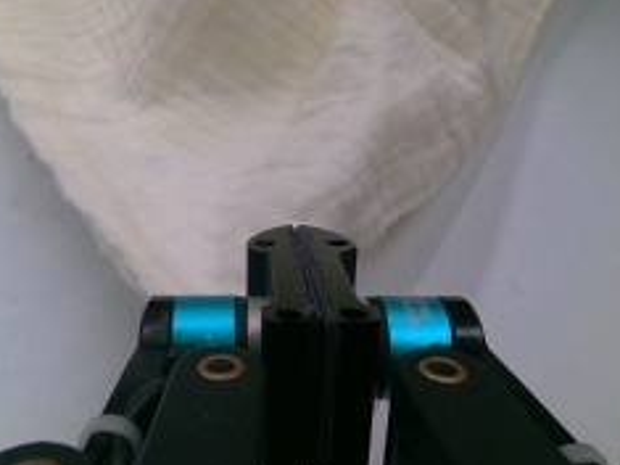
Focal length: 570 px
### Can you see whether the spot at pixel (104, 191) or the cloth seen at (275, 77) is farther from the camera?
cloth seen at (275, 77)

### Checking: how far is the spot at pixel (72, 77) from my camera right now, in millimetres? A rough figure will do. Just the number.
207

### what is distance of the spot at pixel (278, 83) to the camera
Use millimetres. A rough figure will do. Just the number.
216

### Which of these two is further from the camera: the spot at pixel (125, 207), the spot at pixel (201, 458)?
spot at pixel (125, 207)

